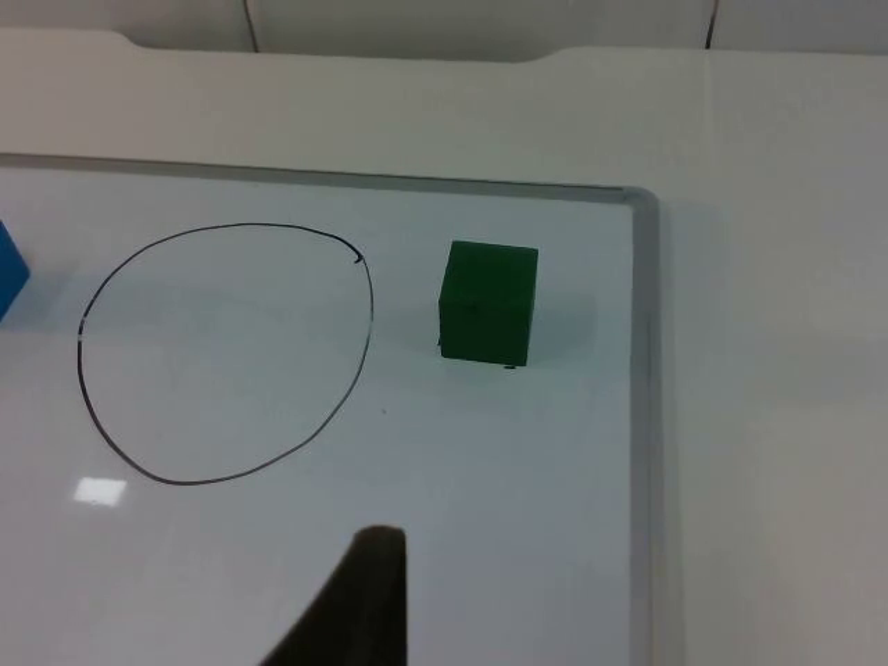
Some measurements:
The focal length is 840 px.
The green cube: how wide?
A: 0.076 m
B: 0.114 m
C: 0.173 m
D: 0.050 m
D

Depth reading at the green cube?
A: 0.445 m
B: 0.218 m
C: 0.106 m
A

